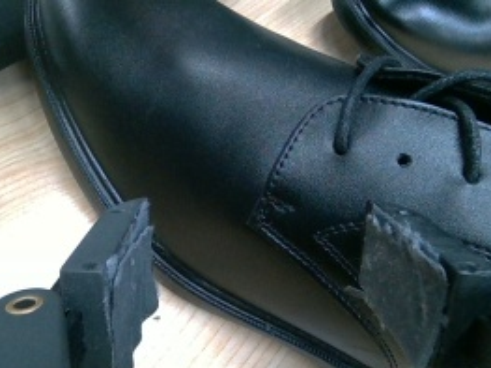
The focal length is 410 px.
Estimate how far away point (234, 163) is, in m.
0.13
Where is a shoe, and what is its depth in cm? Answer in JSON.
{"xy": [294, 154], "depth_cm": 12.1}
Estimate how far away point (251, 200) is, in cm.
12.7
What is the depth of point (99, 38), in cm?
15.1
